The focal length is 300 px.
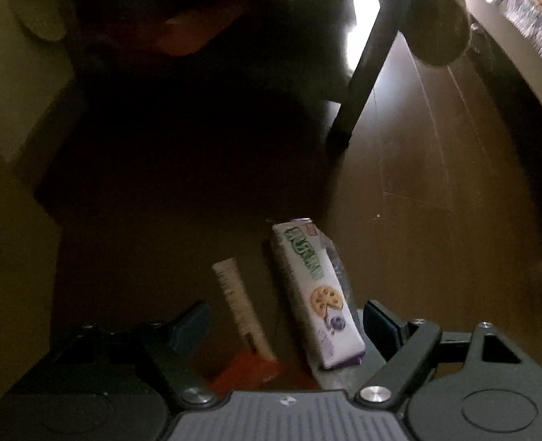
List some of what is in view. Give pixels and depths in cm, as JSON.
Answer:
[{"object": "white cookie box", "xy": [314, 291], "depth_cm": 33.5}, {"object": "dark furniture leg", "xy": [365, 71], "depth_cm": 37.3}, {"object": "beige strip", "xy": [239, 302], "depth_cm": 36.1}, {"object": "red wrapper", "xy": [244, 372], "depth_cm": 32.1}]

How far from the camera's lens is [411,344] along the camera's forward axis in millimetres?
83

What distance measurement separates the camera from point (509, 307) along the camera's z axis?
377 millimetres

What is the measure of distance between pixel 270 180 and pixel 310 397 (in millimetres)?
393

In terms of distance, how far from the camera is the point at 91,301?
0.343 metres

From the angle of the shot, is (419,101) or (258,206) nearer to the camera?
(258,206)

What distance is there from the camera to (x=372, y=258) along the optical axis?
39.9 centimetres

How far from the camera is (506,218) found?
1.499 feet

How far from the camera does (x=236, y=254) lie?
0.388 meters

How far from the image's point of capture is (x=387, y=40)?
0.323 m

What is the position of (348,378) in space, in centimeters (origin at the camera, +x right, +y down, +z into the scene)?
(9.0, 18.5, 32.5)

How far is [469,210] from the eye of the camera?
0.450 metres

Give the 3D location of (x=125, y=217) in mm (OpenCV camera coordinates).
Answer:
(-202, -6, 400)

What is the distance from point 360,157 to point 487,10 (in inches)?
36.59

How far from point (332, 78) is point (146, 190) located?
309mm

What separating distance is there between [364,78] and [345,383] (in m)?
0.394

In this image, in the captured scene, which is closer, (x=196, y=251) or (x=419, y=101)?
(x=196, y=251)
